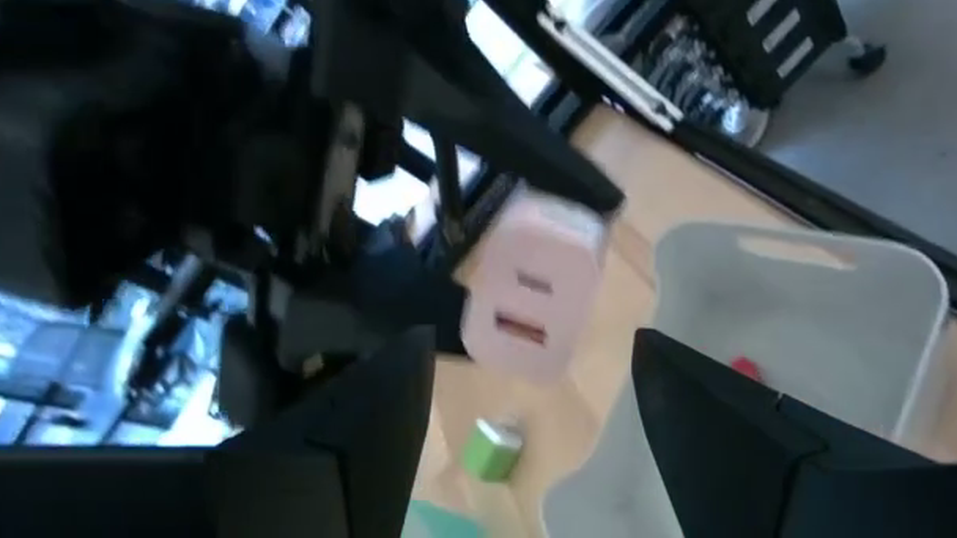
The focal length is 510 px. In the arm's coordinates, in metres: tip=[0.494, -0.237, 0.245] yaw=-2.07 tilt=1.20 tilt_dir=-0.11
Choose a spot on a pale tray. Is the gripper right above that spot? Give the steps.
Pale tray: at (795, 326)
Where the gripper would land: (856, 531)
Error right in the image ~ 0.014 m (as if seen from straight overhead; perspective puts the point's pixel left of the landing spot)
Error up in the image ~ 0.107 m
Image right, in the arm's axes = (cos(yaw), sin(yaw)) = (cos(-2.07), sin(-2.07)) = (-0.479, -0.878)
Image up, in the arm's axes = (-sin(yaw), cos(yaw)) = (0.878, -0.479)
Move = error right * image right + error up * image up = 0.014 * (-0.479, -0.878) + 0.107 * (0.878, -0.479) = (0.087, -0.064) m
New position = tip + move = (0.494, -0.237) + (0.087, -0.064) = (0.581, -0.301) m
Distance to move = sqrt(0.087**2 + (-0.064)**2) = 0.108 m
Lined up (within 0.02 m)? 0.108 >= 0.02, so no
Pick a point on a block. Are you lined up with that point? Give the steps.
Block: at (531, 288)
Where the gripper would land: (856, 531)
Error right in the image ~ 0.002 m
Error up in the image ~ 0.013 m
Image right, in the arm's axes = (cos(yaw), sin(yaw)) = (cos(-2.07), sin(-2.07)) = (-0.479, -0.878)
Image up, in the arm's axes = (-sin(yaw), cos(yaw)) = (0.878, -0.479)
Move = error right * image right + error up * image up = 0.002 * (-0.479, -0.878) + 0.013 * (0.878, -0.479) = (0.010, -0.008) m
New position = tip + move = (0.494, -0.237) + (0.010, -0.008) = (0.504, -0.245) m
Distance to move = sqrt(0.010**2 + (-0.008)**2) = 0.013 m
Lined up (within 0.02 m)? 0.013 < 0.02, so yes
